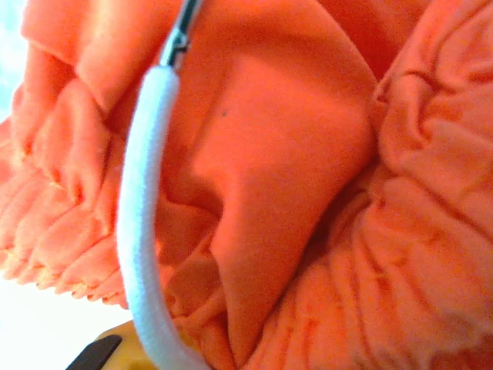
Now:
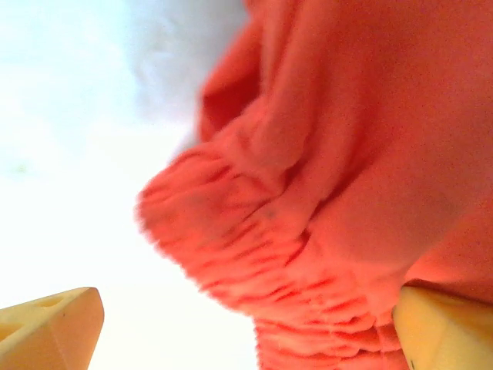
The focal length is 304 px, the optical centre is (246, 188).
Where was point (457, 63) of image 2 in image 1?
out of view
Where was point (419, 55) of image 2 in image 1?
out of view
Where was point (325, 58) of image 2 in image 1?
out of view
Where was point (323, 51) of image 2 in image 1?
out of view
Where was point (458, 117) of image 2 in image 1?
out of view
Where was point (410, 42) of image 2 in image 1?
out of view
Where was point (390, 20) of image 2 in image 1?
out of view
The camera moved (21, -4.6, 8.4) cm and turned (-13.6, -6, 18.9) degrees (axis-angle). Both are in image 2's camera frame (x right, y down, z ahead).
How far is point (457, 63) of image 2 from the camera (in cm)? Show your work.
Match in image 1: out of view, so can't triangulate
Estimated depth ≈ 7.5 cm
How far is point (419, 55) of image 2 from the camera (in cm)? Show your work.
Match in image 1: out of view, so can't triangulate
Estimated depth ≈ 7.8 cm
